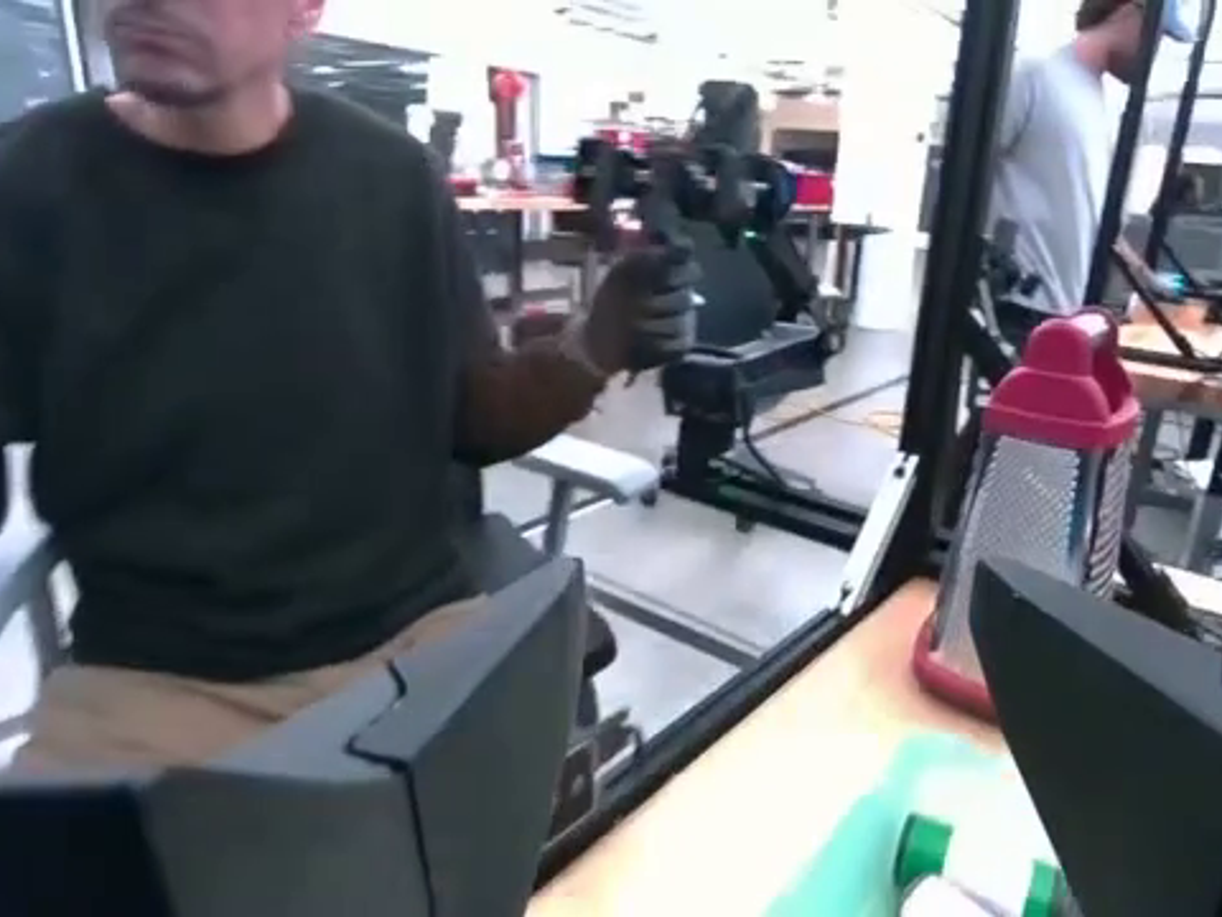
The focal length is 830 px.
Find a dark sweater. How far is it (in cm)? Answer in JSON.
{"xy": [192, 317], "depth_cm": 58.4}
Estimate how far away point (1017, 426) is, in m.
0.49
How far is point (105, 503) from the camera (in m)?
0.59
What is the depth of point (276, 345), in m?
0.62
